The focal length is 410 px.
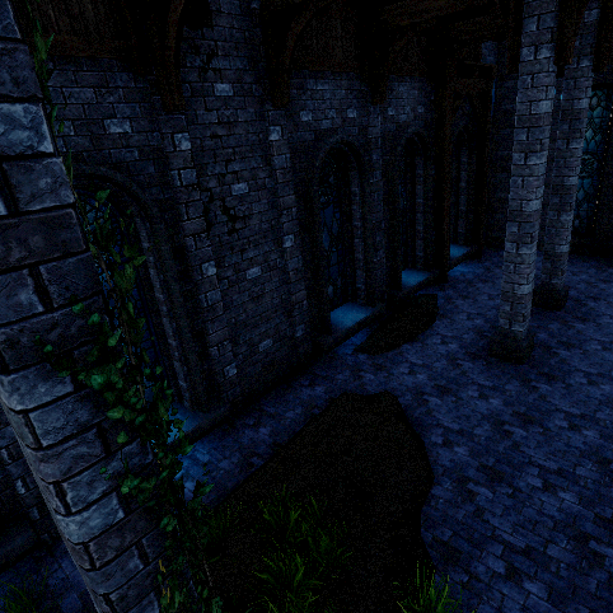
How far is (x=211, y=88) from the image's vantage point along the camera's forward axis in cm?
617

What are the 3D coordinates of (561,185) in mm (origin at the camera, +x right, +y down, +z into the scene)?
(6034, -2875, 9224)

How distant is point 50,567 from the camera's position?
5.49 m

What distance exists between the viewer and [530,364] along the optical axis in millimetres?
8251

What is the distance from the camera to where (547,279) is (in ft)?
33.4

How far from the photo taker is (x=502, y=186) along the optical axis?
14.6 metres

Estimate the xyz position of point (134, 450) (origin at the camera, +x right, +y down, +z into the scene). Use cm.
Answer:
(-88, 74, 218)

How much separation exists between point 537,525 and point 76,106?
7.70 m

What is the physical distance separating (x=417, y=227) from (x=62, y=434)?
11.1m

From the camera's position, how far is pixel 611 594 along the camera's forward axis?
427 cm

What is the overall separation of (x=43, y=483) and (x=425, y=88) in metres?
11.6

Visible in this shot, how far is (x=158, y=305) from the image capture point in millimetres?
6602

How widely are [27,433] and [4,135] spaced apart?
122cm

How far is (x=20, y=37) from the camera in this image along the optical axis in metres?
1.53

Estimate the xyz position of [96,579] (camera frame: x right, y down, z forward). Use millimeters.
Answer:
(-1087, 1415, 2214)

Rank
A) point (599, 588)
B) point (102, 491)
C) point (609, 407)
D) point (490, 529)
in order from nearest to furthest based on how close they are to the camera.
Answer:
point (102, 491)
point (599, 588)
point (490, 529)
point (609, 407)

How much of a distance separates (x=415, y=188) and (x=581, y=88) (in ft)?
14.4

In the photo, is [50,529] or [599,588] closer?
[599,588]

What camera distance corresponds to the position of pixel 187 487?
6410 mm

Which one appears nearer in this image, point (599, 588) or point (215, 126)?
point (599, 588)

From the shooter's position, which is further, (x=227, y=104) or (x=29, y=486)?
(x=227, y=104)

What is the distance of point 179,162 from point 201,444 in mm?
4683

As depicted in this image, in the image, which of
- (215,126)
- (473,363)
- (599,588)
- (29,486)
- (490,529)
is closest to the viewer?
(599,588)
